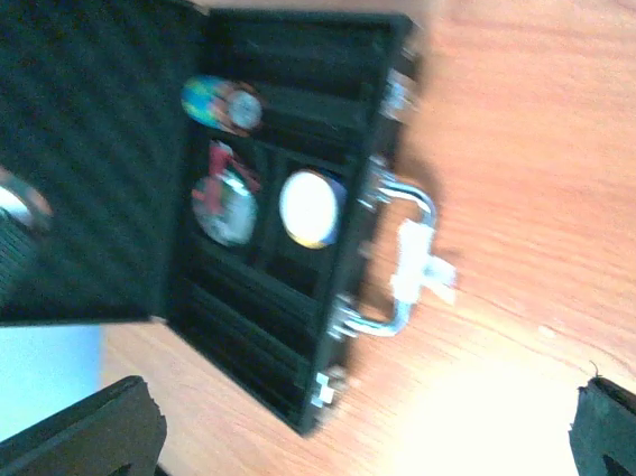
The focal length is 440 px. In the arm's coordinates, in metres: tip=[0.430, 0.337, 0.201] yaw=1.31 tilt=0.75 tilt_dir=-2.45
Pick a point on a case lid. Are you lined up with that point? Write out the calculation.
Case lid: at (101, 52)
Spot straight below the gripper: (569, 297)
Offset right in the picture ≈ -0.349 m
Offset up in the picture ≈ 0.185 m
Picture right, in the arm's axes = (cos(yaw), sin(yaw)) = (cos(1.31), sin(1.31)) = (0.258, 0.966)
Picture up, in the arm's axes = (-sin(yaw), cos(yaw)) = (-0.966, 0.258)
Move = offset right · picture right + offset up · picture up = -0.349 · (0.258, 0.966) + 0.185 · (-0.966, 0.258) = (-0.269, -0.289) m
New position = tip + move = (0.430, 0.337) + (-0.269, -0.289) = (0.161, 0.048) m
Length of the move = √((-0.269)² + (-0.289)²) = 0.395 m
Lined up (within 0.02 m)? 0.395 ≥ 0.02, so no
